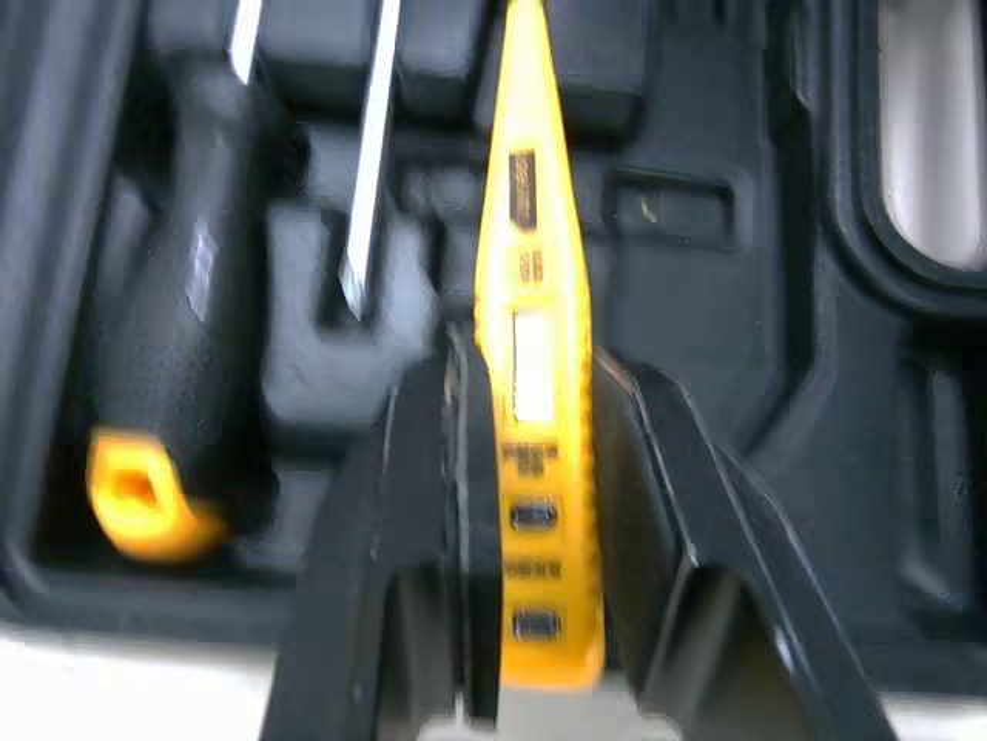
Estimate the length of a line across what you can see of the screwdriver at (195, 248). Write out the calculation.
True size ≈ 8.2 cm
Opposite edges: (155, 560), (220, 60)
Size in the image = √((220 - 155)² + (560 - 60)²) = 504 px
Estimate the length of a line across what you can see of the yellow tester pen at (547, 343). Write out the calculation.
True size ≈ 1.6 cm
Opposite edges: (480, 347), (591, 342)
Size in the image = √((591 - 480)² + (347 - 342)²) = 111 px
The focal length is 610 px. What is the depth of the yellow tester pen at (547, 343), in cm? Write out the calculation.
Distance = focal length · true size / size in the image = 610 · 1.6 / 111 = 8.8 cm
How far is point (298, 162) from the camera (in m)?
0.112
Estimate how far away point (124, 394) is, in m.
0.085
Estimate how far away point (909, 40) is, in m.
0.134
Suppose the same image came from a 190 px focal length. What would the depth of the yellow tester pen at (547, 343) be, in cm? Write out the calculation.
Distance = focal length · true size / size in the image = 190 · 1.6 / 111 = 2.7 cm
